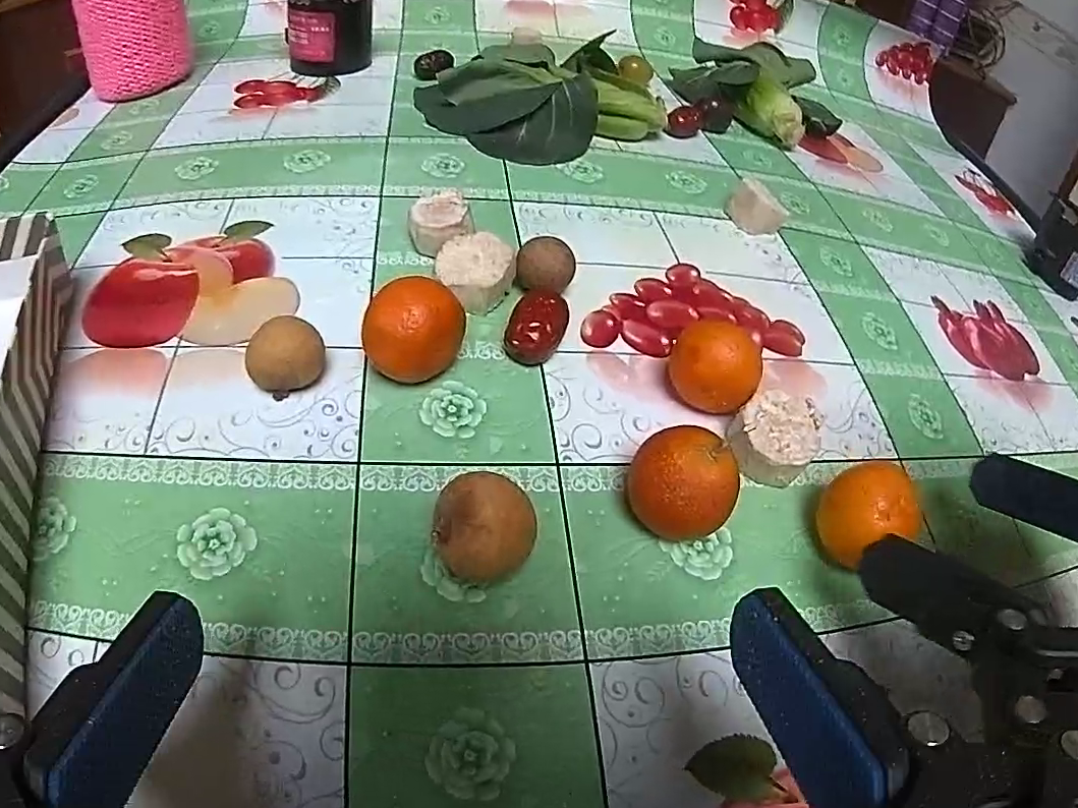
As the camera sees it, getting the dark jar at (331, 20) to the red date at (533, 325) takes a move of 4.2 inches right, 8.6 inches down and 5.2 inches back.
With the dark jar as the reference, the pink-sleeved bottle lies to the left in the picture.
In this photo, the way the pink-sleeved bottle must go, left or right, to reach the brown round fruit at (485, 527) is right.
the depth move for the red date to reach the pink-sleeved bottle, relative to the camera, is farther
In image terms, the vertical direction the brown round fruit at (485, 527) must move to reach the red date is up.
